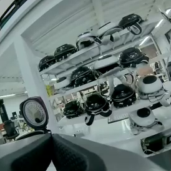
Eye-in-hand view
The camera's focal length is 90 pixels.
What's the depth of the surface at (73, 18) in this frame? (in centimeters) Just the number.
191.1
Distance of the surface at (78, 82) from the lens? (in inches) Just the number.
48.5
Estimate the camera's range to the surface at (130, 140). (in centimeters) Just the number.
113.9
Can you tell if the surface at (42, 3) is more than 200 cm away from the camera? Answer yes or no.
No
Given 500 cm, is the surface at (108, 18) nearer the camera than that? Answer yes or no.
Yes
